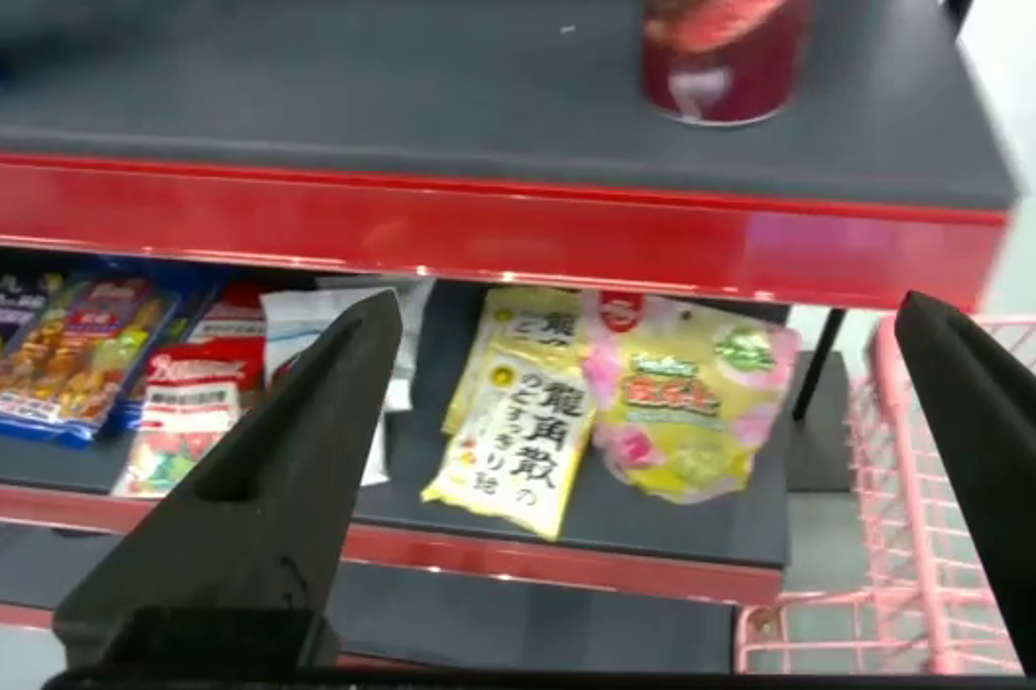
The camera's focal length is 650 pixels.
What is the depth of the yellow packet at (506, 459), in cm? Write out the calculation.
Real span: about 15.8 cm
Opposite edges: (489, 514), (537, 362)
Apparent span = sqrt((537 - 489)^2 + (514 - 362)^2) = 159 px
Depth = focal length * real span / apparent span = 650 * 15.8 / 159 = 64.6 cm
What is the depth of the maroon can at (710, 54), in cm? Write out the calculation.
Real span: about 5.8 cm
Opposite edges: (643, 54), (801, 54)
Apparent span = 801 - 643 = 158 px
Depth = focal length * real span / apparent span = 650 * 5.8 / 158 = 23.9 cm
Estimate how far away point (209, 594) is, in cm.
6.6
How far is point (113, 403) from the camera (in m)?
0.660
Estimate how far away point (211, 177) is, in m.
0.256
